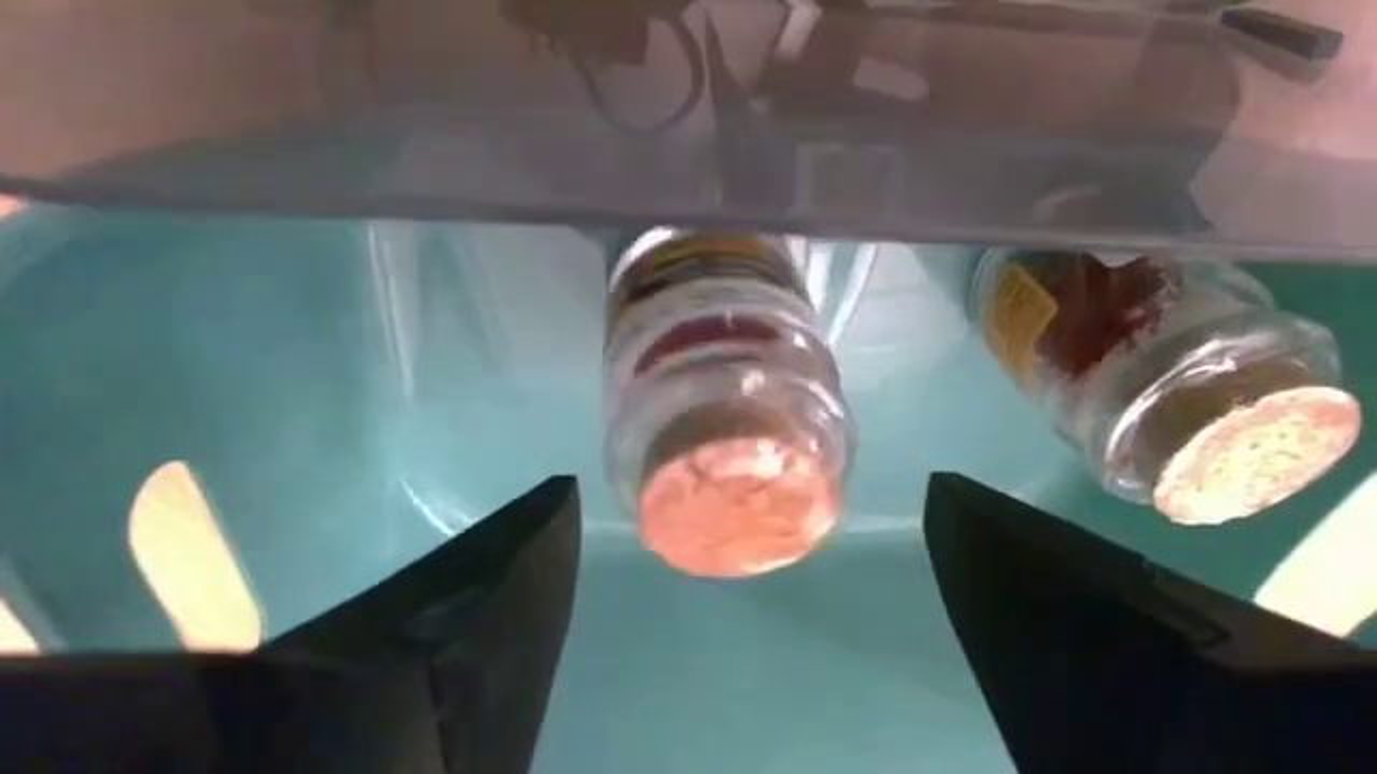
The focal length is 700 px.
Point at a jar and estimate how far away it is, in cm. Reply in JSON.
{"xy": [728, 422], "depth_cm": 9.0}
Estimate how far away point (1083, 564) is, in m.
0.073
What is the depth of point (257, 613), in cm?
11.7
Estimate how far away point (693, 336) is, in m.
0.100
